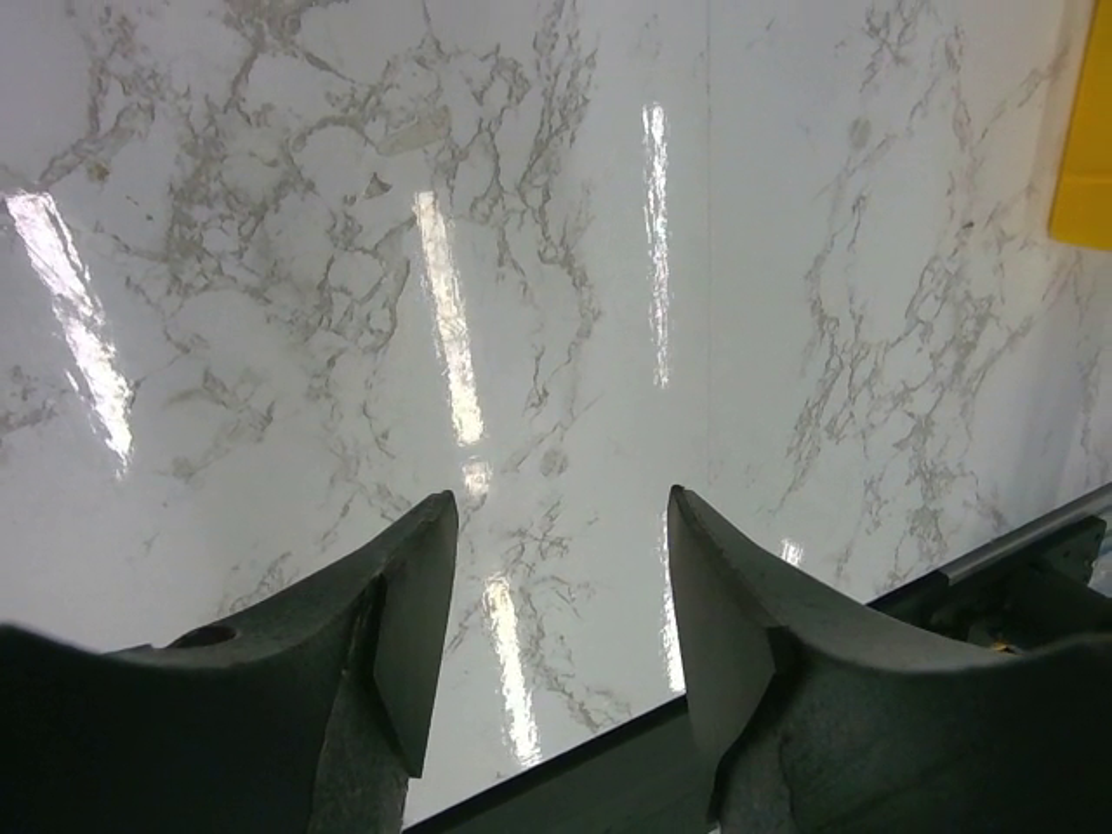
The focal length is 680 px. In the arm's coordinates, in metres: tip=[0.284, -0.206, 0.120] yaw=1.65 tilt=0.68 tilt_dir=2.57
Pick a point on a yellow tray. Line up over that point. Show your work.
Yellow tray: pixel (1088, 122)
Spot straight below the gripper: (423, 376)
Error right in the picture: about 0.345 m
Error up in the picture: about 0.090 m
Picture right, in the arm's axes = (cos(yaw), sin(yaw)) = (cos(1.65), sin(1.65)) = (-0.079, 0.997)
Picture up, in the arm's axes = (-sin(yaw), cos(yaw)) = (-0.997, -0.079)
Move = error right * picture right + error up * picture up = 0.345 * (-0.079, 0.997) + 0.090 * (-0.997, -0.079) = (-0.117, 0.337) m
New position = tip + move = (0.284, -0.206) + (-0.117, 0.337) = (0.167, 0.131) m
Distance to move = sqrt((-0.117)^2 + 0.337^2) = 0.357 m
Lined up before moving (within 0.02 m)? 0.357 >= 0.02, so no
